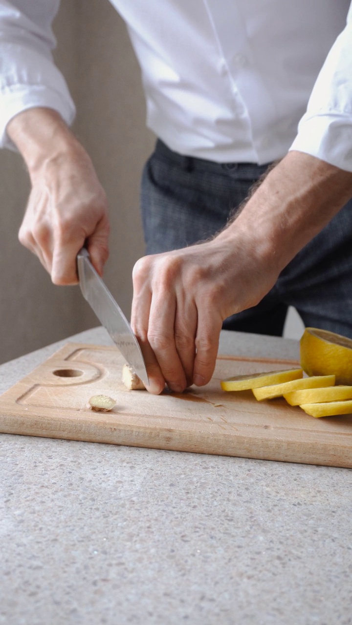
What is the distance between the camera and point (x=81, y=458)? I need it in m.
~0.698 metres
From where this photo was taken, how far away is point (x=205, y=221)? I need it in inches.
~43.8 inches
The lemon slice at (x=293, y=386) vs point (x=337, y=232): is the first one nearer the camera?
Yes
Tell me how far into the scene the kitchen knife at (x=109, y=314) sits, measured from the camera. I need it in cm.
~84.6 centimetres
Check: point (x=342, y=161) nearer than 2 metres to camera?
Yes
